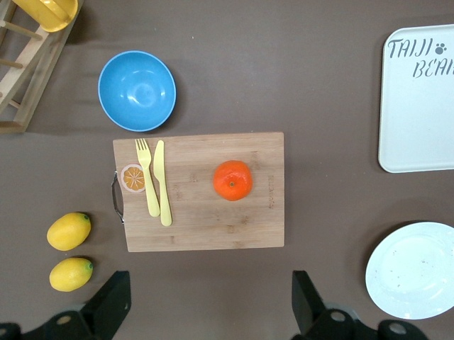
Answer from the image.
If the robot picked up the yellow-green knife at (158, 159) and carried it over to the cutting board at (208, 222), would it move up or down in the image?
down
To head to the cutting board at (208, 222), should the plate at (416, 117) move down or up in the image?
down
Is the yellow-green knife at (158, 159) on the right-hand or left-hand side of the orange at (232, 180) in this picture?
left
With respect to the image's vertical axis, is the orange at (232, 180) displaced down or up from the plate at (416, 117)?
down
